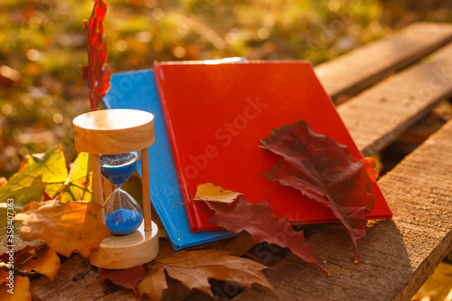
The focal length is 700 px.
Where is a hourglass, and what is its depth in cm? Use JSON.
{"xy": [117, 167], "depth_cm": 54.0}
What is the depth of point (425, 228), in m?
0.611
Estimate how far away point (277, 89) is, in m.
0.712
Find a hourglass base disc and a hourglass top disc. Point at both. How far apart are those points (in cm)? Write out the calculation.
Hourglass base disc: at (127, 249), depth ≈ 54.8 cm
Hourglass top disc: at (113, 131), depth ≈ 51.7 cm
Gap across the image ≈ 9.2 cm
Depth gap = 54.8 - 51.7 = 3.1 cm
Straight-line distance = sqrt(gap across the image^2 + depth gap^2) = sqrt(9.2^2 + 3.1^2) = 9.7 cm
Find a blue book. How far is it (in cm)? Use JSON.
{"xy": [159, 158], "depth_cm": 64.6}
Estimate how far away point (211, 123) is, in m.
0.663
